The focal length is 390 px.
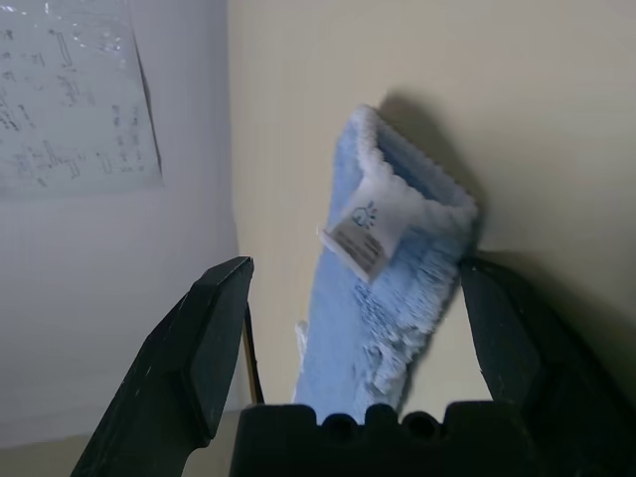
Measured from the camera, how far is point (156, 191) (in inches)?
53.36

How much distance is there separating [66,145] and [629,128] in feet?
4.635

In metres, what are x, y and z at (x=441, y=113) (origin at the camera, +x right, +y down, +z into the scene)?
(0.044, -0.042, 0.131)

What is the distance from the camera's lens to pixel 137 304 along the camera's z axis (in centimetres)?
170.0

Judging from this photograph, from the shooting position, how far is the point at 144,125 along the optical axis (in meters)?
1.196

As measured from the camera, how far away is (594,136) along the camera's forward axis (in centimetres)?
8.1

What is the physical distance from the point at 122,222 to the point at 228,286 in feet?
4.801

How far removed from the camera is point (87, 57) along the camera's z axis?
1.038m

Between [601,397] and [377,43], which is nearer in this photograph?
[601,397]

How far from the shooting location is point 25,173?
1226mm

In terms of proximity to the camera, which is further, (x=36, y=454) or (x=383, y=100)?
(x=36, y=454)

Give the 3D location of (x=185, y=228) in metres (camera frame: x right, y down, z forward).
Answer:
(-0.481, -0.044, 1.482)

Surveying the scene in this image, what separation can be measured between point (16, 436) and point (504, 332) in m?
2.455

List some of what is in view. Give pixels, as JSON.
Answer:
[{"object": "small white tag", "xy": [364, 236]}]

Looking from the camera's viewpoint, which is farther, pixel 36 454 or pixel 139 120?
pixel 36 454

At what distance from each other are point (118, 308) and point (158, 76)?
3.456 feet

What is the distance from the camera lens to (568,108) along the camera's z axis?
86 mm

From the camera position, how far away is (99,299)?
5.387ft
